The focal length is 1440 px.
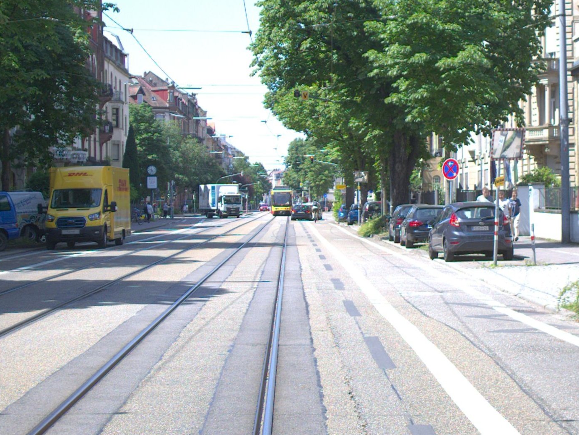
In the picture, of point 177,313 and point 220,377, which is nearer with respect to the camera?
point 220,377

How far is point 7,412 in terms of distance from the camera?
33.4ft

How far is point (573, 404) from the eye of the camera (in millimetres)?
10757

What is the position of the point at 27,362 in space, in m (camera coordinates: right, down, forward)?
(-2.44, 1.33, 13.37)

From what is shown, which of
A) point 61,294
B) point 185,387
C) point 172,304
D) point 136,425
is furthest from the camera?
point 61,294

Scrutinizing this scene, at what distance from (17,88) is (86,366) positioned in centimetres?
3951

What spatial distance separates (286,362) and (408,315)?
6167 mm

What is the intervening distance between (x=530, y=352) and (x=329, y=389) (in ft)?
11.8

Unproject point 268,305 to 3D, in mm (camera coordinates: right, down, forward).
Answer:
(-302, 1229, 20349)

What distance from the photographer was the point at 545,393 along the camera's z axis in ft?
37.1

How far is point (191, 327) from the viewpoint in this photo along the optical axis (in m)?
16.8

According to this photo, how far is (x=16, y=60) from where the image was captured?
51.6m

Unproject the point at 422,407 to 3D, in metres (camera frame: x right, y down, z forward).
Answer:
(0.98, 1.39, 10.56)

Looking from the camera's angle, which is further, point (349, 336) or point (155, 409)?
point (349, 336)

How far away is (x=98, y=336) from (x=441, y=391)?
5503 mm

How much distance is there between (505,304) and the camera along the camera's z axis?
21807mm

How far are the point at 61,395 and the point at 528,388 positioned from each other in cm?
379

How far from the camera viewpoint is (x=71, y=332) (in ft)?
53.7

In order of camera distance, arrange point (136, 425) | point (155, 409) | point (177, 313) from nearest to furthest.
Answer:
1. point (136, 425)
2. point (155, 409)
3. point (177, 313)

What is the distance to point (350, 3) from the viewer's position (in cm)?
5842

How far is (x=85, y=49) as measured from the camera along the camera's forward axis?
2317 inches

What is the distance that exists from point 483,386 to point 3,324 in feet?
24.8

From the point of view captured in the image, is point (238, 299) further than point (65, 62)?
No
